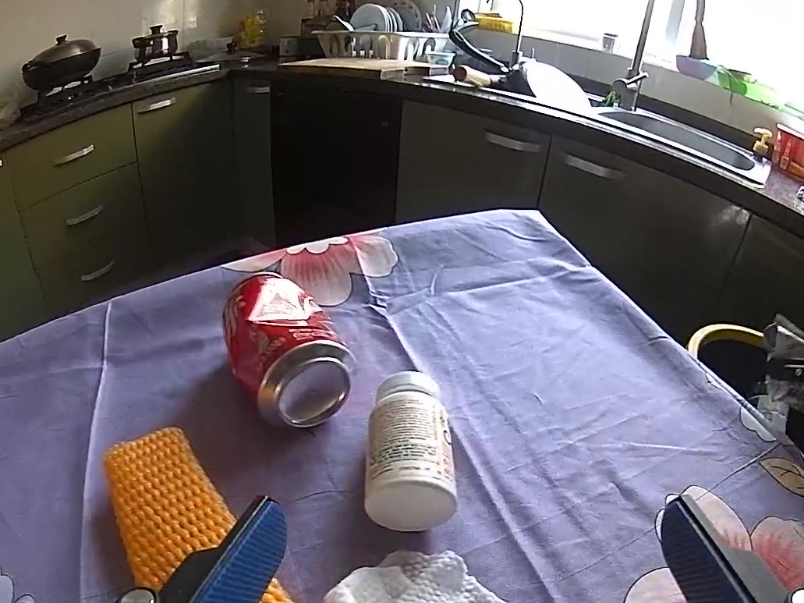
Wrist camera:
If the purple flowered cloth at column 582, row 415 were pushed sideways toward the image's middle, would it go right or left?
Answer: left
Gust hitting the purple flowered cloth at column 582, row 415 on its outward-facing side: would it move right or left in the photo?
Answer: left
